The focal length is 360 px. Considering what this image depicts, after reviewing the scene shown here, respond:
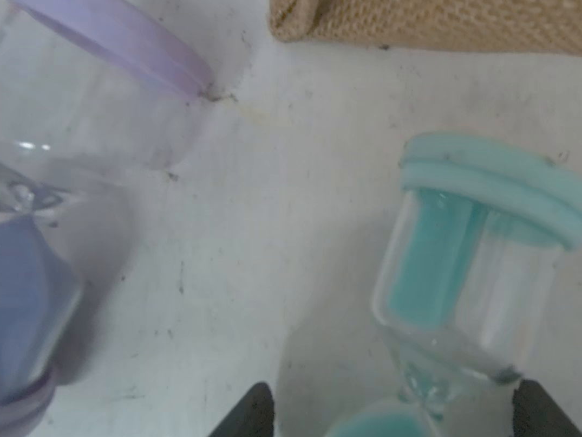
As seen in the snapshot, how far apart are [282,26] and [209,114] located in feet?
0.12

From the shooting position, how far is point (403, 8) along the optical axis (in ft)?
0.29

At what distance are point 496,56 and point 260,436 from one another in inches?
4.65

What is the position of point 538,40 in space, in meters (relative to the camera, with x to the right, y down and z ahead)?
(0.067, -0.045, 0.085)

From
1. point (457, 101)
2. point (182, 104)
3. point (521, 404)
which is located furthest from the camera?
point (182, 104)

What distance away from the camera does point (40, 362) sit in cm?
11.1

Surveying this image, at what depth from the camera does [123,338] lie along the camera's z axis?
125 mm

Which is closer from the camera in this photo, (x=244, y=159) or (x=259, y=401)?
(x=259, y=401)

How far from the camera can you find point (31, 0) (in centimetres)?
9.5

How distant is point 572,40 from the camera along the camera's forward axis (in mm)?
82

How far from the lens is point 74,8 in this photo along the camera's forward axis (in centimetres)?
9.4

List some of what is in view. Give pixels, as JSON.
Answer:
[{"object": "teal hourglass", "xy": [475, 280]}]

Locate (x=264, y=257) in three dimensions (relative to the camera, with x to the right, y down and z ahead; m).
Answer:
(-0.007, 0.011, 0.116)

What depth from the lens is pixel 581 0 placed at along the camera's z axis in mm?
67

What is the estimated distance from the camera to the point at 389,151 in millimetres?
108

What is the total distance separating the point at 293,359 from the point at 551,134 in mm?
99

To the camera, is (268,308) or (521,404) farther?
(268,308)
